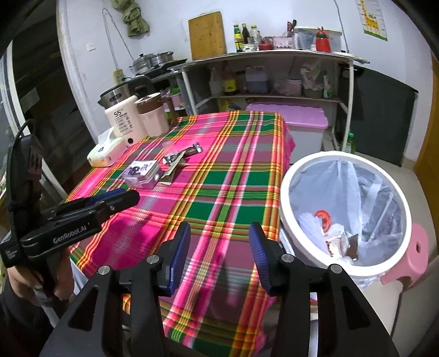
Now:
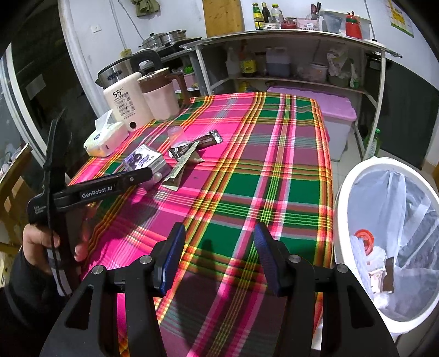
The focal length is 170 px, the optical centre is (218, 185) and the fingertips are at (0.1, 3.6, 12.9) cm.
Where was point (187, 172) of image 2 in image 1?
[177, 172]
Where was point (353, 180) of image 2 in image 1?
[298, 169]
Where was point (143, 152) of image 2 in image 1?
[140, 164]
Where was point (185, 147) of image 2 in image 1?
[175, 155]
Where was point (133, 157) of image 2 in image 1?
[131, 169]
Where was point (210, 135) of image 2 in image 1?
[193, 147]
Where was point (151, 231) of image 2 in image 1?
[152, 211]
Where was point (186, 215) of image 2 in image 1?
[177, 199]
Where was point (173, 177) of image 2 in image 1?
[167, 175]
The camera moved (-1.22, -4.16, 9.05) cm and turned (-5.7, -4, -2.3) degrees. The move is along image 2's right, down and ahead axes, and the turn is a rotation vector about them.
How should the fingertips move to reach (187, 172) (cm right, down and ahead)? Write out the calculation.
Match in image 1: (177, 172)
Lens distortion: small
Without the rotation = (177, 172) rotated by (5.7, 4, 2.3) degrees = (190, 154)
Parallax in y = 154 − 172 = -18 px
Pixels from centre = 154 − 185 = -31 px
Depth = (focal length × move down − pixels from centre × move ahead) / parallax = (170 × (-4.16) − (-31) × 9.05) / (-18) = (-707.2 − (-280.55)) / (-18) = -426.65 / (-18) = 23.7 cm
Right of the camera = (x − centre x) × depth / focal length = (187 − 218) × 23.7 / 170 = -4.3 cm
Down from the camera = (y − centre y) × depth / focal length = (172 − 185) × 23.7 / 170 = -1.8 cm
From the fingertips = (right, down, depth) − fingertips = (-4.3, -1.8, 23.7) − (0.1, 3.6, 12.9) = (-4.4, -5.4, 10.8) cm
If I closed now, would that point be between the fingertips? no
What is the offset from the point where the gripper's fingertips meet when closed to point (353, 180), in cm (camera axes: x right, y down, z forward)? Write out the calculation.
Match in image 1: (298, 169)
Lens distortion: too large to triangulate
Depth by eye ≈ 15.6 cm
Right of the camera ≈ 16.4 cm
Down from the camera ≈ -0.6 cm
From the fingertips = (right, down, depth) − fingertips = (16.4, -0.6, 15.6) − (0.1, 3.6, 12.9) = (16.3, -4.2, 2.7) cm
If I closed now, would that point be between the fingertips? no
